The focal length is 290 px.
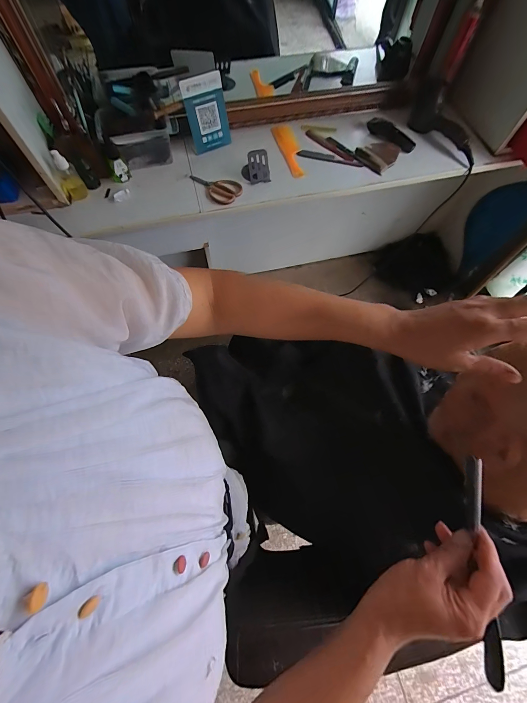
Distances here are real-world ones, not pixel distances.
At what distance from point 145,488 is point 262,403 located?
20.90 inches

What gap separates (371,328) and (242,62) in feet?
4.013

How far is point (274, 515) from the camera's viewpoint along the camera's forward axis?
23.31 inches

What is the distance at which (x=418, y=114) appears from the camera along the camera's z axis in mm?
920

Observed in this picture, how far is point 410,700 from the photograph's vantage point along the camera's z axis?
0.969m

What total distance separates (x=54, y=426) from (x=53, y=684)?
0.116 meters

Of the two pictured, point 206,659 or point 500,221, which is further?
point 500,221

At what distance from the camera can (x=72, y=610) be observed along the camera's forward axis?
145mm

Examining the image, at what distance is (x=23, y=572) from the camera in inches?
5.29

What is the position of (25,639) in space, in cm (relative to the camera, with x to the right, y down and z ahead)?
(-10.4, 12.5, 12.8)

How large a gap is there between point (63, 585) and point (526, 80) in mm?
1290

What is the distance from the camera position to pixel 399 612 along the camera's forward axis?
0.826ft

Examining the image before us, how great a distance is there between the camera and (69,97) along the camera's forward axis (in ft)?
2.439

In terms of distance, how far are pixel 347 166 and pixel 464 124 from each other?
0.357 meters

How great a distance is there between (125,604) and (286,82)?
139.4 cm

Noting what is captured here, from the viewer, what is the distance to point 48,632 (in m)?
0.136

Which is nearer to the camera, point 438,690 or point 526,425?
point 526,425

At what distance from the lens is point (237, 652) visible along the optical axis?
370 millimetres

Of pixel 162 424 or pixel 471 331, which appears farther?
pixel 471 331

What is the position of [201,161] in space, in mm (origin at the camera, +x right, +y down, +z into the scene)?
(-183, -564, 872)

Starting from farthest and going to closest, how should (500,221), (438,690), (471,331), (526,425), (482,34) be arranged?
1. (500,221)
2. (438,690)
3. (482,34)
4. (526,425)
5. (471,331)

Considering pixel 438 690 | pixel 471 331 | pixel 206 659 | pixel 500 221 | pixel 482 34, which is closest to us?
pixel 206 659

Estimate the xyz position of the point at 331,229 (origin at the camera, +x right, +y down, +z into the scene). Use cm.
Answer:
(34.7, -62.5, 150.5)
